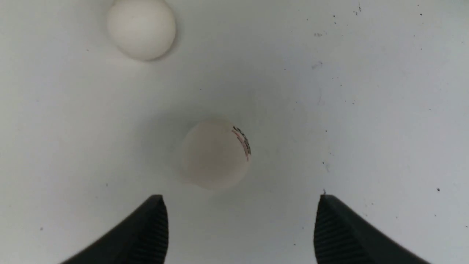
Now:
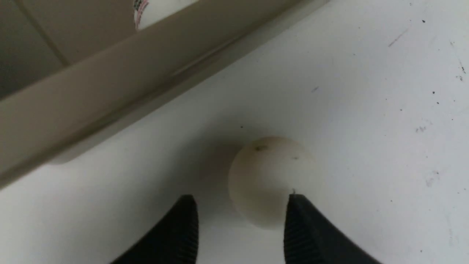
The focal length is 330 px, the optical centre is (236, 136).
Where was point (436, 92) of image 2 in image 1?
[336, 17]
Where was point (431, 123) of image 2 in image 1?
[327, 34]
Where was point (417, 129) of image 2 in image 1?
[316, 35]
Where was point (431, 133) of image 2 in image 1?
[325, 40]
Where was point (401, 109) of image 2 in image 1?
[308, 20]
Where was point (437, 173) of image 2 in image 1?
[322, 63]
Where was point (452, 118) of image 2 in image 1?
[343, 35]
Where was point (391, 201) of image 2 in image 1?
[285, 69]
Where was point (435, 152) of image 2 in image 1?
[324, 51]
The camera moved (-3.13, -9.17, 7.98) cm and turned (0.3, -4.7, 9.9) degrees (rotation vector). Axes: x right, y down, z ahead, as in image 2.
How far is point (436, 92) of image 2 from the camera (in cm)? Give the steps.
Same point in image 1: (336, 17)
Lens distortion: small
With the camera's turn undone = (336, 17) rotated by (-0.3, 4.7, -9.9) degrees = (343, -2)
Disparity in y = -2 − 92 = -94 px
Pixels from centre = -2 − 136 = -138 px
Depth = (focal length × move down − pixels from centre × move ahead) / disparity = (330 × (-9.17) − (-138) × 7.98) / (-94) = (-3026.1 − (-1101.24)) / (-94) = -1924.86 / (-94) = 20.5 cm
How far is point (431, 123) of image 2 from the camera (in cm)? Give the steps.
Same point in image 1: (327, 34)
Lens distortion: small
With the camera's turn undone = (327, 34) rotated by (-0.3, 4.7, -9.9) degrees = (337, 17)
Disparity in y = 17 − 123 = -106 px
Pixels from centre = 17 − 136 = -119 px
Depth = (focal length × move down − pixels from centre × move ahead) / disparity = (330 × (-9.17) − (-119) × 7.98) / (-106) = (-3026.1 − (-949.62)) / (-106) = -2076.48 / (-106) = 19.6 cm
